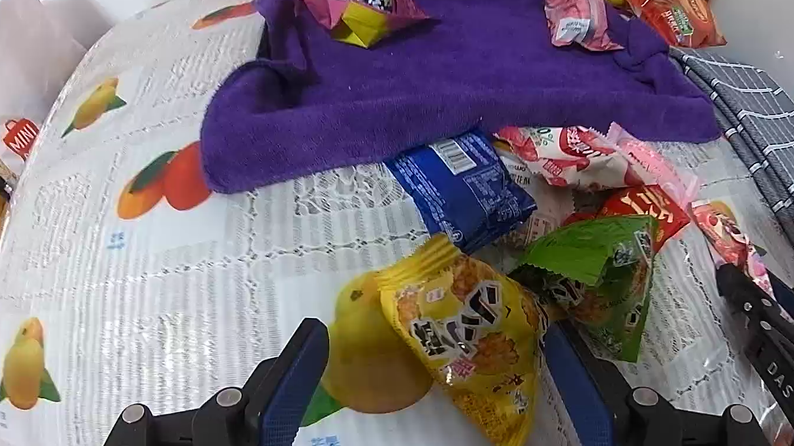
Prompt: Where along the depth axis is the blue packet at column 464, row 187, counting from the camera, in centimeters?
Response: It's 15.4 cm away.

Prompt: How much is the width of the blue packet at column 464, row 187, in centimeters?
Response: It measures about 4.4 cm.

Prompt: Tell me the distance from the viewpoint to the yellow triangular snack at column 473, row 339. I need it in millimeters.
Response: Looks like 114 mm.

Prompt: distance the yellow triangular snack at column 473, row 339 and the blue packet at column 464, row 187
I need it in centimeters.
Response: Approximately 6.8 cm.

